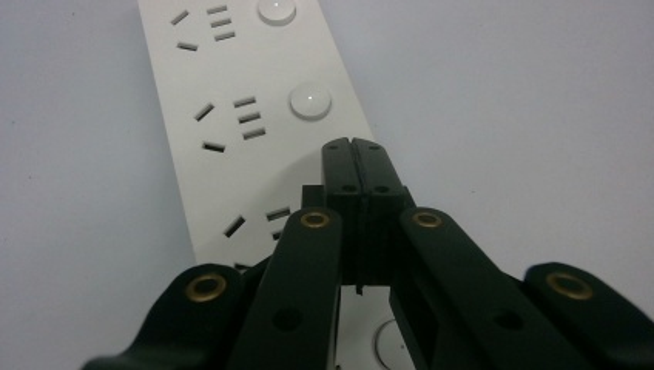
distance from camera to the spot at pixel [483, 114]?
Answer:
around 15.7cm
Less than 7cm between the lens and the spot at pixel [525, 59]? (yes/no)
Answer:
no
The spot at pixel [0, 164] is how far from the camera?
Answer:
around 13.9cm
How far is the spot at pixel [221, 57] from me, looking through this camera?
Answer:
around 12.2cm
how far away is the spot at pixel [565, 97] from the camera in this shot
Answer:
around 16.1cm
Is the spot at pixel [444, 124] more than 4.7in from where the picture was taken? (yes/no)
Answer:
yes
